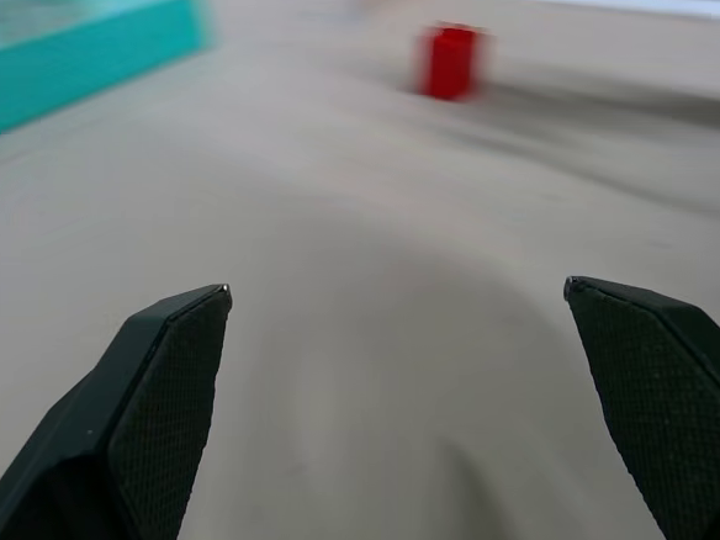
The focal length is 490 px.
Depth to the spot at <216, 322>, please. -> about 9.4 cm
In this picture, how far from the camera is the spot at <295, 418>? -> about 14.2 cm
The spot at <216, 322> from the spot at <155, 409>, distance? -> about 3.0 cm
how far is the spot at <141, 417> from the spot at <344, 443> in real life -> about 8.6 cm
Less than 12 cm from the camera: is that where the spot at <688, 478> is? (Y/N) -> Y
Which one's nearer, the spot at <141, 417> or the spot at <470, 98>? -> the spot at <141, 417>
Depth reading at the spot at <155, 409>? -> about 6.6 cm
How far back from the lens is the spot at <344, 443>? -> about 13.9 cm
